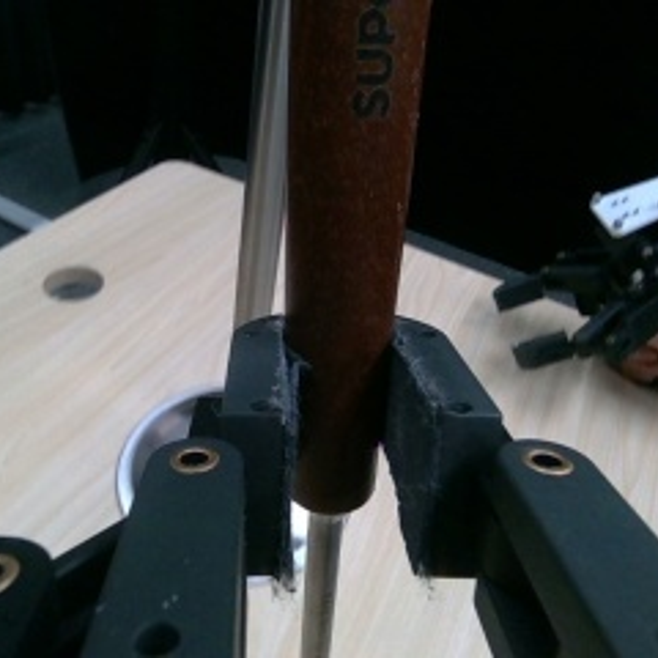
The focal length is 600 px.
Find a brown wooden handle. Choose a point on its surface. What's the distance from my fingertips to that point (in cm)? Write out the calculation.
Where the fingertips would meet: at (333, 368), depth: about 11.4 cm
Brown wooden handle: at (357, 37), depth: about 7.5 cm
Ahead = object depth - fingertip depth = 7.5 - 11.4 = -3.9 cm
Right of the fingertips: about 0.0 cm
Down from the fingertips: about -4.4 cm
Total distance = sqrt(ahead^2 + right^2 + down^2) = sqrt((-3.9)^2 + 0.0^2 + (-4.4)^2) = 5.9 cm
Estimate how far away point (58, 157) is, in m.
2.053
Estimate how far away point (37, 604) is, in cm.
5.3
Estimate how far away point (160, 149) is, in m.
1.604
